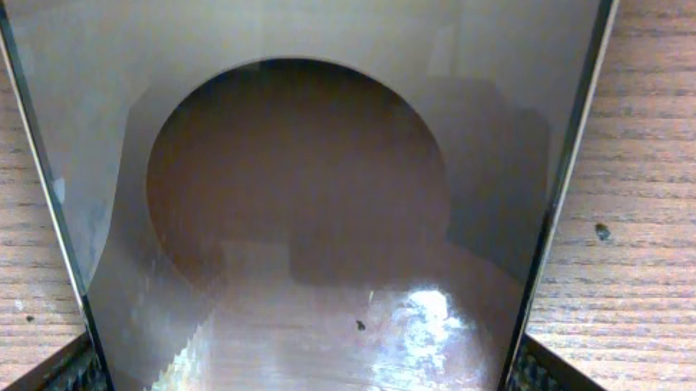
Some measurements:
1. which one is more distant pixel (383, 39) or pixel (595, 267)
Pixel (595, 267).
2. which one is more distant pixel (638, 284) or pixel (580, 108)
Pixel (638, 284).
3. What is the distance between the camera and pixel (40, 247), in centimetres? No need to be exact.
8 centimetres.
